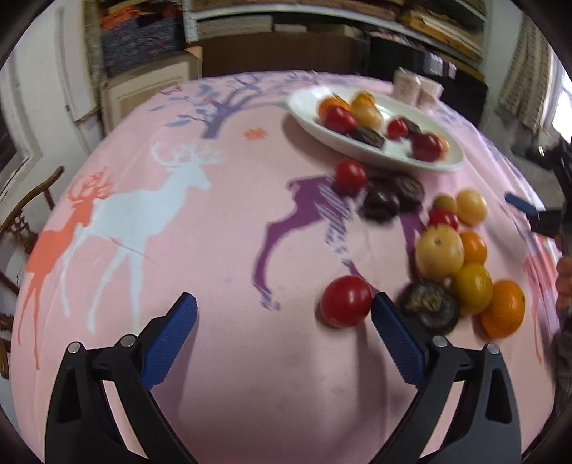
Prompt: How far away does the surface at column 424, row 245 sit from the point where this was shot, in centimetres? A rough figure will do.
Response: 13 cm.

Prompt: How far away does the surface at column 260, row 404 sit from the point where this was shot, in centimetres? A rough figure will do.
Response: 9 cm.

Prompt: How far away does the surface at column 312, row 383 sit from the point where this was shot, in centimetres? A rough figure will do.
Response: 10 cm.

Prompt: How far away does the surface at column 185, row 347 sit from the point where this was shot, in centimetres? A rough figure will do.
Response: 11 cm.

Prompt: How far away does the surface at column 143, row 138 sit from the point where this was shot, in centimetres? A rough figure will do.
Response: 25 cm.

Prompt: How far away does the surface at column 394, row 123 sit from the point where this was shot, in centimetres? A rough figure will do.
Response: 24 cm.

